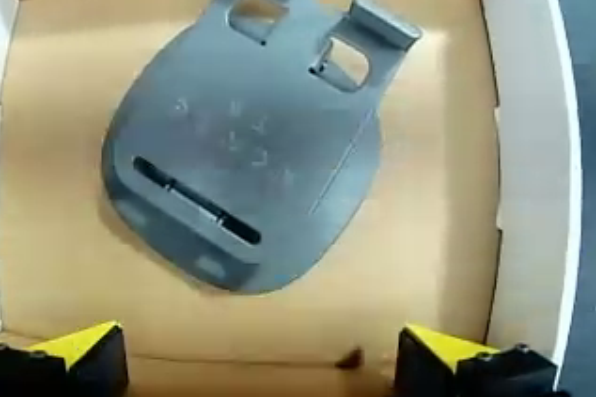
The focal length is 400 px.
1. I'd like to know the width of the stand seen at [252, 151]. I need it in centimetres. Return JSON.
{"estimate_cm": 7.3}
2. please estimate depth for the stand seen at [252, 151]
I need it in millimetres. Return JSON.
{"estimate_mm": 105}
